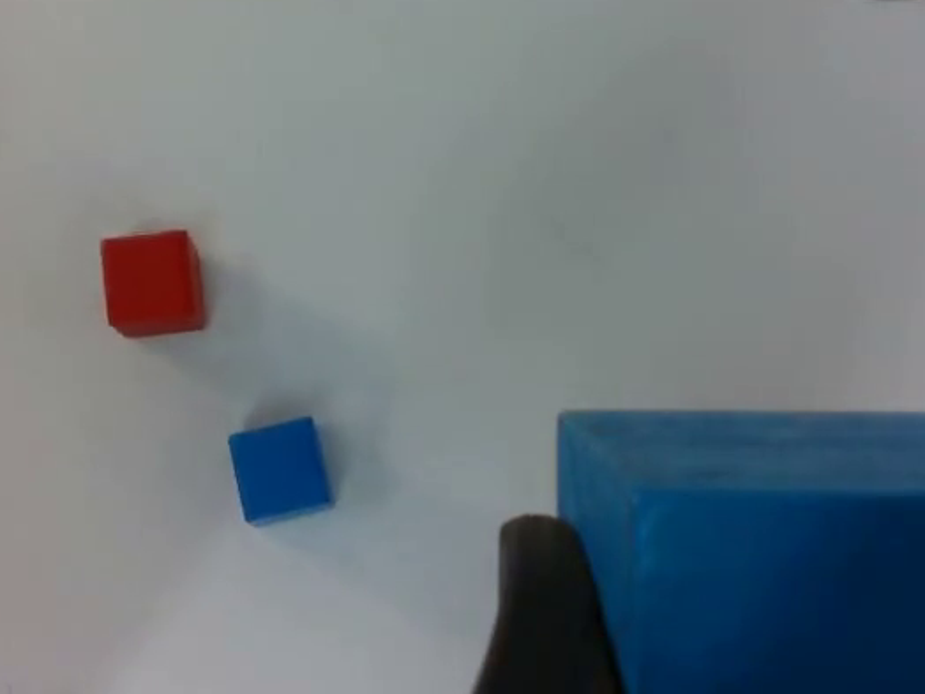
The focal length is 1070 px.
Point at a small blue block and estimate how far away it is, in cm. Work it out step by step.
Position in the image: (279, 465)
Endpoints: (269, 427), (290, 516)
Size in the image = sqrt((290 - 269)**2 + (516 - 427)**2) = 91 px
True size ~ 2.9 cm
Depth = focal length * true size / size in the image = 1070 * 2.9 / 91 = 34.1 cm
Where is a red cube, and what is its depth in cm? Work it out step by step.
Position in the image: (154, 283)
Endpoints: (148, 233), (160, 335)
Size in the image = sqrt((160 - 148)**2 + (335 - 233)**2) = 103 px
True size ~ 3.6 cm
Depth = focal length * true size / size in the image = 1070 * 3.6 / 103 = 37.4 cm
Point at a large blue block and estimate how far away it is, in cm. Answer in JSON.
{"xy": [774, 553], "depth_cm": 8.5}
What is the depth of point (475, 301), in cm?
39.3
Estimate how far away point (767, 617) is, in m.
0.08
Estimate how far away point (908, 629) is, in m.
0.08
